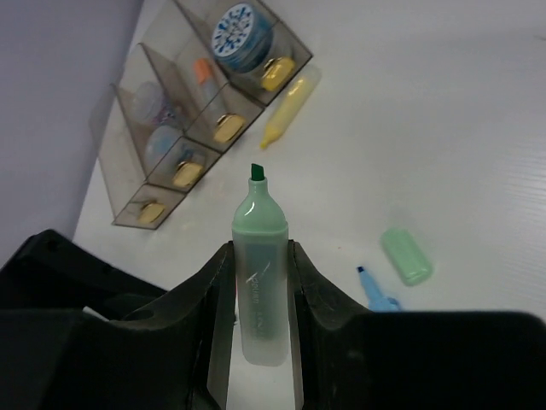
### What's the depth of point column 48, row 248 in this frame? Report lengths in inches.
7 inches

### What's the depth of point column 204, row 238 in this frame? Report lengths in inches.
16 inches

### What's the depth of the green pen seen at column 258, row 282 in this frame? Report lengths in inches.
6 inches

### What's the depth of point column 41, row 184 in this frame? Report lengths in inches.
24 inches

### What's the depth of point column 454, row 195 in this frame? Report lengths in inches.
10 inches

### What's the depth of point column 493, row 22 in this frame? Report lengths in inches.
11 inches

